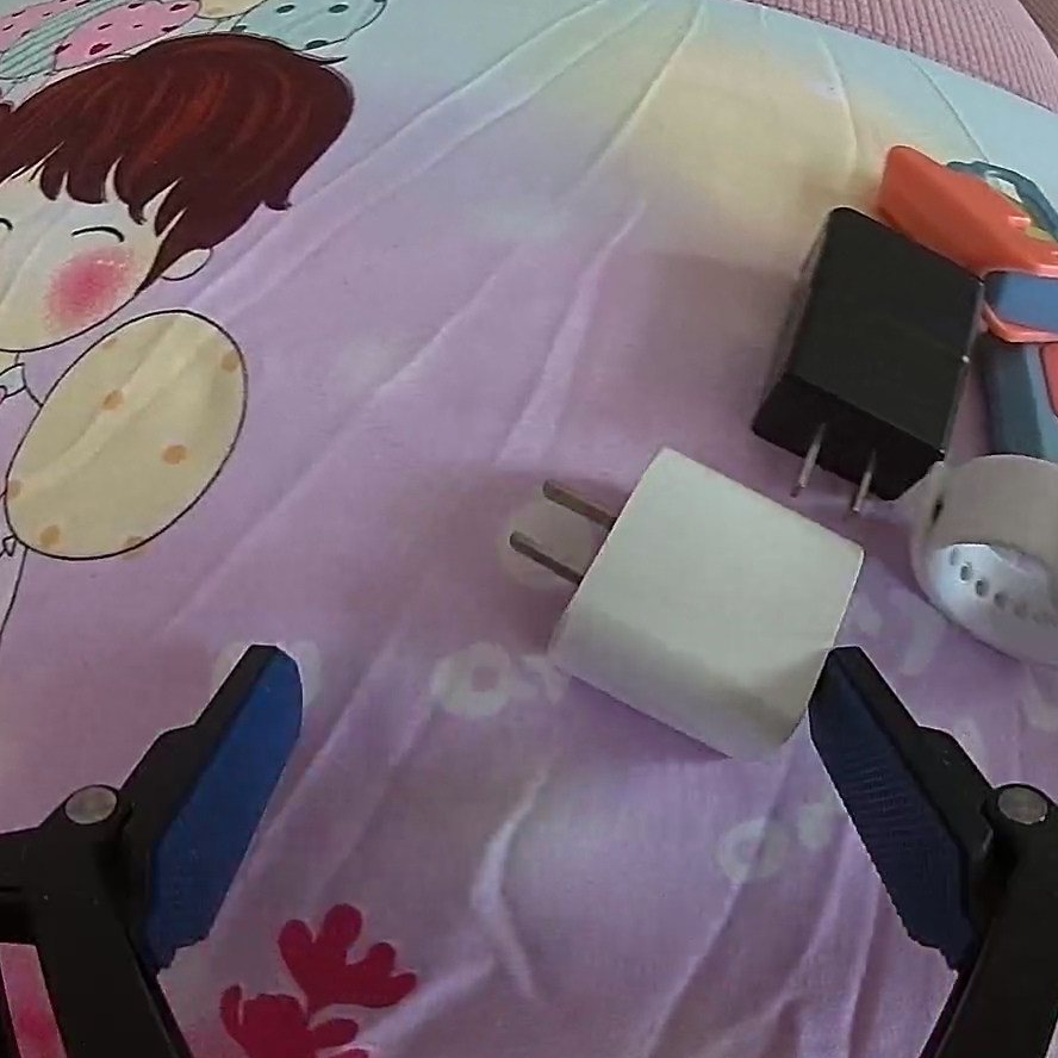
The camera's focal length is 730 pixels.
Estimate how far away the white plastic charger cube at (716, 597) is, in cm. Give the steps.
Physical size ≈ 4.1 cm
Edges: (656, 718), (767, 499)
Apparent size = √((767 - 656)² + (718 - 499)²) = 246 px
Distance = focal length × physical size / apparent size = 730 × 4.1 / 246 = 12.2 cm
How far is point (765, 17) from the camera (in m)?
0.25
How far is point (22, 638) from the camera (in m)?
0.12
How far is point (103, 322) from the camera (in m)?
0.16
